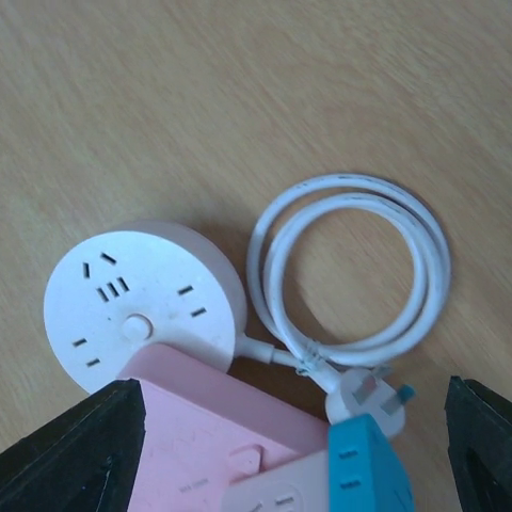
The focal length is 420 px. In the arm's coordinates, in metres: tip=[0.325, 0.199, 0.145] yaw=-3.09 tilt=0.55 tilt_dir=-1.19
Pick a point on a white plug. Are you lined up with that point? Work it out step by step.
White plug: pixel (362, 394)
Where the gripper would land: (343, 332)
Offset right in the picture: about 0.011 m
Offset up in the picture: about -0.026 m
Picture right, in the arm's axes = (cos(yaw), sin(yaw)) = (cos(-3.09), sin(-3.09)) = (-0.999, -0.052)
Picture up, in the arm's axes = (-sin(yaw), cos(yaw)) = (0.052, -0.999)
Move = offset right * picture right + offset up * picture up = 0.011 * (-0.999, -0.052) + (-0.026) * (0.052, -0.999) = (-0.012, 0.025) m
Goal = tip + move = (0.325, 0.199) + (-0.012, 0.025) = (0.313, 0.224) m
Distance to move = sqrt((-0.012)^2 + 0.025^2) = 0.028 m
Lined up (within 0.02 m)? 0.028 >= 0.02, so no
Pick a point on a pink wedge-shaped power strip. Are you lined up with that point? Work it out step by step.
Pink wedge-shaped power strip: pixel (217, 432)
Where the gripper would land: (343, 332)
Offset right in the picture: about -0.052 m
Offset up in the picture: about -0.040 m
Picture right, in the arm's axes = (cos(yaw), sin(yaw)) = (cos(-3.09), sin(-3.09)) = (-0.999, -0.052)
Picture up, in the arm's axes = (-sin(yaw), cos(yaw)) = (0.052, -0.999)
Move = offset right * picture right + offset up * picture up = -0.052 * (-0.999, -0.052) + (-0.040) * (0.052, -0.999) = (0.050, 0.043) m
Goal = tip + move = (0.325, 0.199) + (0.050, 0.043) = (0.375, 0.242) m
Distance to move = sqrt(0.050^2 + 0.043^2) = 0.066 m
Lined up (within 0.02 m)? 0.066 >= 0.02, so no
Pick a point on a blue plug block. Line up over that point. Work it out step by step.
Blue plug block: pixel (366, 474)
Where the gripper would land: (343, 332)
Offset right in the picture: about 0.015 m
Offset up in the picture: about -0.039 m
Picture right, in the arm's axes = (cos(yaw), sin(yaw)) = (cos(-3.09), sin(-3.09)) = (-0.999, -0.052)
Picture up, in the arm's axes = (-sin(yaw), cos(yaw)) = (0.052, -0.999)
Move = offset right * picture right + offset up * picture up = 0.015 * (-0.999, -0.052) + (-0.039) * (0.052, -0.999) = (-0.017, 0.038) m
Goal = tip + move = (0.325, 0.199) + (-0.017, 0.038) = (0.308, 0.237) m
Distance to move = sqrt((-0.017)^2 + 0.038^2) = 0.042 m
Lined up before the move (within 0.02 m)? 0.042 >= 0.02, so no
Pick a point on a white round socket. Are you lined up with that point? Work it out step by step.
White round socket: pixel (143, 283)
Where the gripper would land: (343, 332)
Offset right in the picture: about -0.092 m
Offset up in the picture: about 0.027 m
Picture right, in the arm's axes = (cos(yaw), sin(yaw)) = (cos(-3.09), sin(-3.09)) = (-0.999, -0.052)
Picture up, in the arm's axes = (-sin(yaw), cos(yaw)) = (0.052, -0.999)
Move = offset right * picture right + offset up * picture up = -0.092 * (-0.999, -0.052) + 0.027 * (0.052, -0.999) = (0.093, -0.022) m
Goal = tip + move = (0.325, 0.199) + (0.093, -0.022) = (0.418, 0.177) m
Distance to move = sqrt(0.093^2 + (-0.022)^2) = 0.096 m
Lined up (within 0.02 m)? 0.096 >= 0.02, so no
